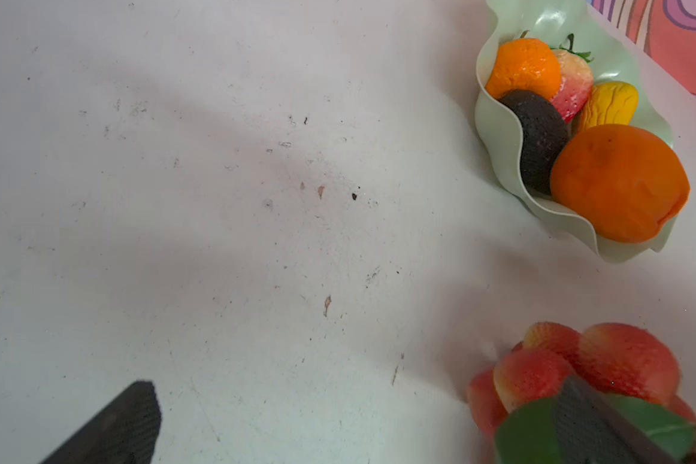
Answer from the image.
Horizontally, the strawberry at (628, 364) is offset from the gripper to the right.
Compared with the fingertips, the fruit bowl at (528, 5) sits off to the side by 15.7 cm right.
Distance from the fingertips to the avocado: 27.0 cm.
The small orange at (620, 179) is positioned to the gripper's right.
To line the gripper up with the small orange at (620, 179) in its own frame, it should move 17.9 cm right and 3.1 cm down.
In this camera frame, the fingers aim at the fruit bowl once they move up.
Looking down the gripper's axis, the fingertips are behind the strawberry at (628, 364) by 6.9 cm.
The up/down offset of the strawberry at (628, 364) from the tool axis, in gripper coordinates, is 7.1 cm down.
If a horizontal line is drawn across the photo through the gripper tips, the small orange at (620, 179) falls above it.
